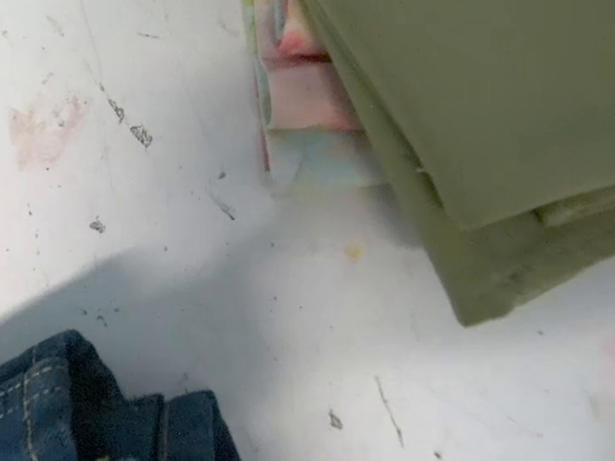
camera to the spot at 202,216 distance pls
Options: 18.2 centimetres | 32.1 centimetres
Answer: 18.2 centimetres
The spot at 366,179 — depth?
Options: 30.1 centimetres | 83.5 centimetres | 18.1 centimetres | 50.2 centimetres
Answer: 18.1 centimetres
How far away does the spot at 366,390 sit from the point where this was shot?
Options: 11.1 centimetres | 18.0 centimetres | 6.9 centimetres
Answer: 18.0 centimetres
How far back from the lens is the spot at 414,110?
Options: 75.7 centimetres | 43.2 centimetres | 14.1 centimetres | 24.7 centimetres
Answer: 14.1 centimetres
